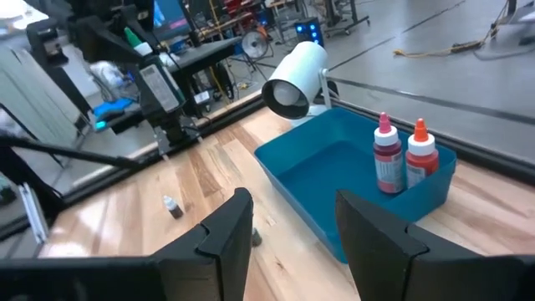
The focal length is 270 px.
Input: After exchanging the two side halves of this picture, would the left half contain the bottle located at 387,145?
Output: Yes
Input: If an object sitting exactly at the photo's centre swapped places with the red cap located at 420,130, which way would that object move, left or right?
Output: Right
